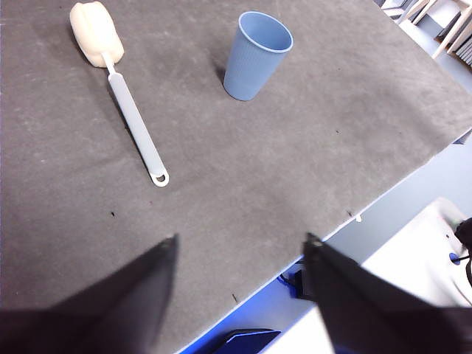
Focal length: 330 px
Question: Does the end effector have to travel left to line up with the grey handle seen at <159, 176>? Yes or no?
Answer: yes

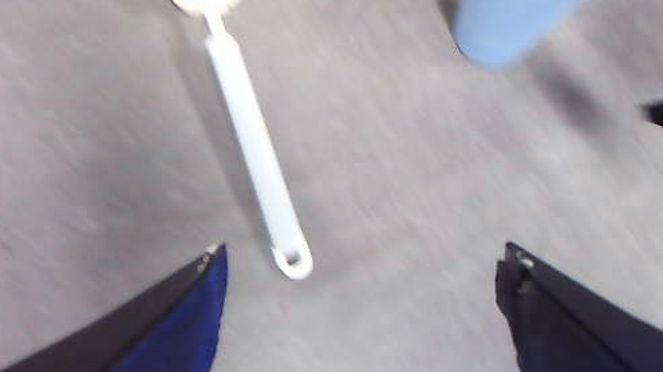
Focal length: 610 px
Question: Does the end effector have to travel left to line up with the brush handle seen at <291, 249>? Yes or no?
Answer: yes

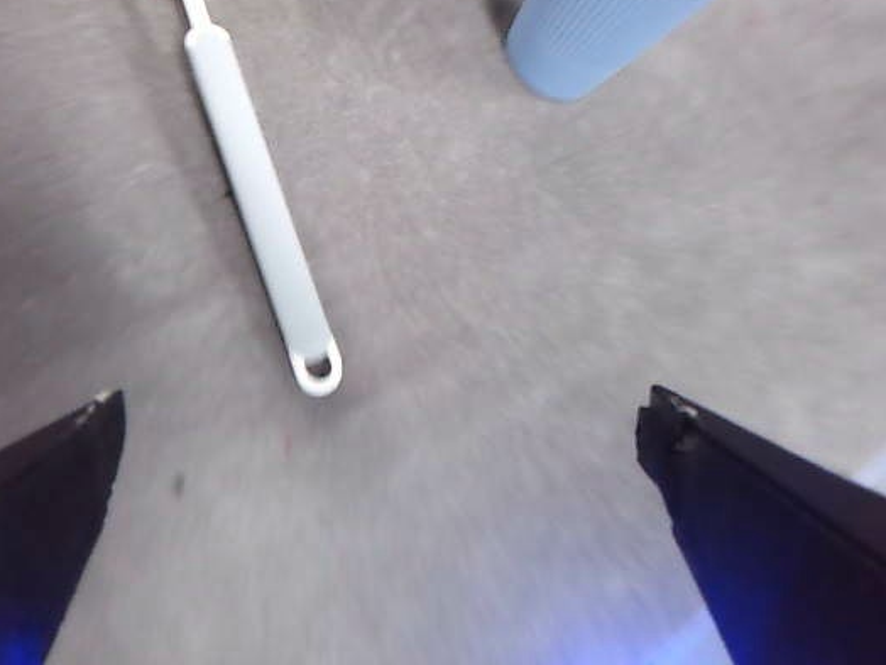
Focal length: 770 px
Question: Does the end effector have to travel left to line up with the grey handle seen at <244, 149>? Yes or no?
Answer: yes

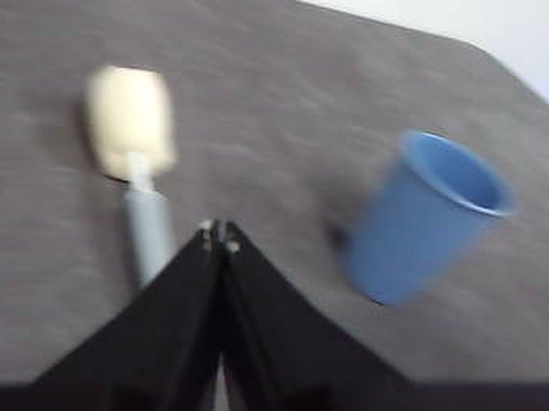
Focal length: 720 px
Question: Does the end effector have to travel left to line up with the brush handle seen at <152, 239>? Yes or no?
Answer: yes

